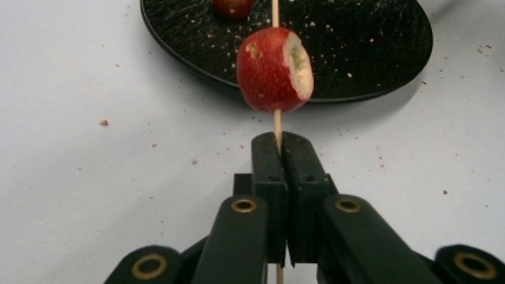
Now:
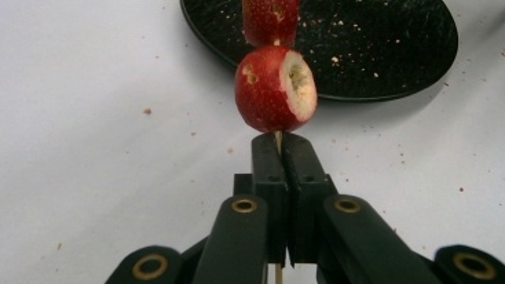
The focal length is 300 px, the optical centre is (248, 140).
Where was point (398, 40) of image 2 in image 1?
[372, 39]
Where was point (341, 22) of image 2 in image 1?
[313, 24]
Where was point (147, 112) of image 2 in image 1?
[104, 124]
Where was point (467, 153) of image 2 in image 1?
[449, 153]
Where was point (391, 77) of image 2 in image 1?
[365, 77]
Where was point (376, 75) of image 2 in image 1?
[350, 75]
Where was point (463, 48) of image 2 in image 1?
[438, 46]
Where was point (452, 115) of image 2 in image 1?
[431, 114]
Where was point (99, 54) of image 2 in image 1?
[54, 64]
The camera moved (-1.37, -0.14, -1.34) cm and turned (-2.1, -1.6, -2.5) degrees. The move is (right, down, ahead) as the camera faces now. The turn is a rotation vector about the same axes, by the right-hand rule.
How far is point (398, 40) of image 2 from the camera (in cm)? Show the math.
Same point in image 1: (372, 39)
Lens distortion: small
Without the rotation = (372, 39) rotated by (2.1, 1.6, 2.5) degrees = (388, 31)
Disparity in x = 388 - 398 = -10 px
Pixels from centre = 388 - 248 = 140 px
Depth = (focal length * move right - pixels from centre * move ahead) / disparity = (300 * (-1.37) - 140 * (-1.34)) / (-10) = (-411 - (-187.6)) / (-10) = -223.4 / (-10) = 22.3 cm
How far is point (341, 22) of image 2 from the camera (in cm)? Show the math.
Same point in image 1: (313, 24)
Lens distortion: small
Without the rotation = (313, 24) rotated by (2.1, 1.6, 2.5) degrees = (328, 14)
Disparity in x = 328 - 341 = -13 px
Pixels from centre = 328 - 248 = 80 px
Depth = (focal length * move right - pixels from centre * move ahead) / disparity = (300 * (-1.37) - 80 * (-1.34)) / (-13) = (-411 - (-107.2)) / (-13) = -303.8 / (-13) = 23.4 cm
